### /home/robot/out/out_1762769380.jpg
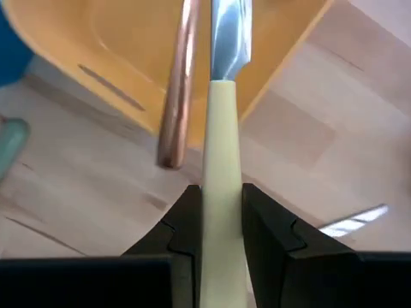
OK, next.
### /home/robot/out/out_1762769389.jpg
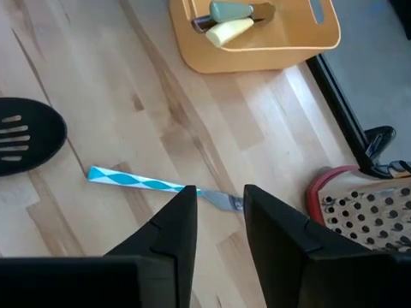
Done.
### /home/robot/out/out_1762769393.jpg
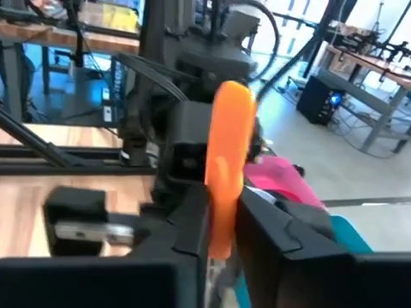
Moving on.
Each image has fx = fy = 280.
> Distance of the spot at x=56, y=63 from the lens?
103.9 inches or so.
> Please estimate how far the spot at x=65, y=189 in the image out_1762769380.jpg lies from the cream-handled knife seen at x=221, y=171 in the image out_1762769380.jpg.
I get 7.7 inches.
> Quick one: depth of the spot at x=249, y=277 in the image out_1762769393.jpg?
Approximately 3.3 inches.
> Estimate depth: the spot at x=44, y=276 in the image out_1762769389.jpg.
Close to 1.4 inches.
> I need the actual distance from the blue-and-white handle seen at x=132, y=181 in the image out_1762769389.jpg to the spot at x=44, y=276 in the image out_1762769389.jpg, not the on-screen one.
Looks like 9.9 inches.
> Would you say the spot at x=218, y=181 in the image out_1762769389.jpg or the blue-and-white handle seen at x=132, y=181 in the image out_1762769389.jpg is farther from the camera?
the spot at x=218, y=181 in the image out_1762769389.jpg
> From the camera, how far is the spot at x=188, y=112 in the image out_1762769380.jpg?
The spot at x=188, y=112 in the image out_1762769380.jpg sits about 6.2 inches away.
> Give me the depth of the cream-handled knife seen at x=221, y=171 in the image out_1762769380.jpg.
About 3.9 inches.
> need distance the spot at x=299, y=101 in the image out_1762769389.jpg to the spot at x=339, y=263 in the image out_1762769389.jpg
roughly 15.5 inches
